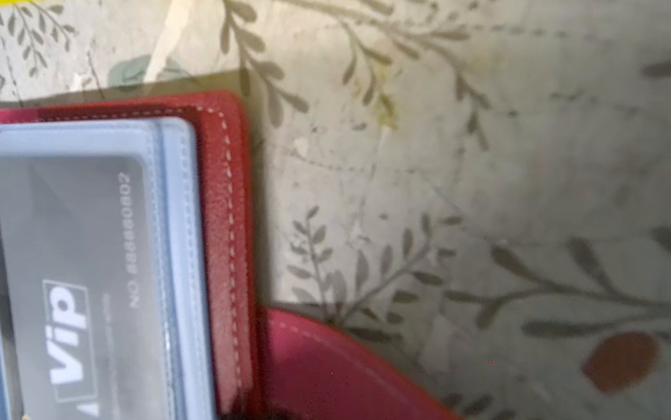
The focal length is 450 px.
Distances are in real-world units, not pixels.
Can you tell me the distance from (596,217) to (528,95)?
0.065 ft

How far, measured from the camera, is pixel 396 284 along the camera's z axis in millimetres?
85

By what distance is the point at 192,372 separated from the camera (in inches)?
3.38

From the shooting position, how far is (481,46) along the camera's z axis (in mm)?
75

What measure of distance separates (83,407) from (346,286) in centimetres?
6.6

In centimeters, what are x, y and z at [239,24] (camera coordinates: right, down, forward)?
(-1.9, -3.4, 8.5)

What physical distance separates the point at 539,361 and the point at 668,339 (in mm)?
17

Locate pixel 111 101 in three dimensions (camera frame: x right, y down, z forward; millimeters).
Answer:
(-49, -22, 89)

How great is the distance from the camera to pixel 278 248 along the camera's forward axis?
9.0 centimetres

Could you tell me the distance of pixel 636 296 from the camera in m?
0.076

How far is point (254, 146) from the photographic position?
0.289 ft

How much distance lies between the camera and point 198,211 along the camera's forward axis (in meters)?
0.079

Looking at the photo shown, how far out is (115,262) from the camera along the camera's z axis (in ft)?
0.276

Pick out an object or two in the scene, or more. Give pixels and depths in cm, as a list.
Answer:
- red cover (223, 208): 8.0 cm

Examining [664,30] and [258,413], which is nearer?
[664,30]
